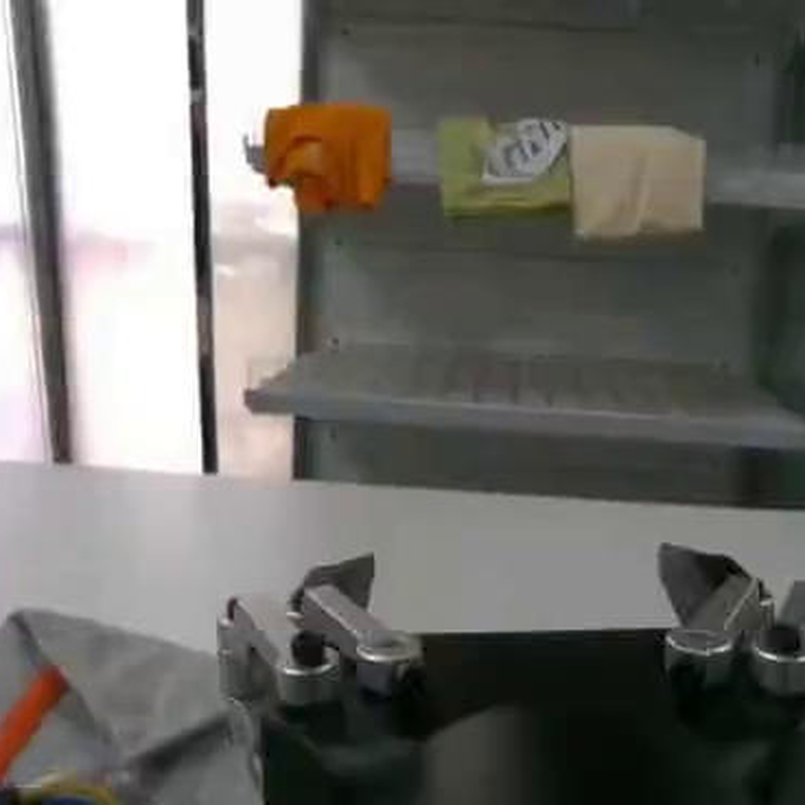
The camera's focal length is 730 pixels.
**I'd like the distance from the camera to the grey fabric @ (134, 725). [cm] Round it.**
28 cm

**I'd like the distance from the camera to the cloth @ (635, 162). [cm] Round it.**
104 cm

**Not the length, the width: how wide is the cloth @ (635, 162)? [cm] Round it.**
19 cm

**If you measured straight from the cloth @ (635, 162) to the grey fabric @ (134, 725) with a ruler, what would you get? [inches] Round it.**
38 in

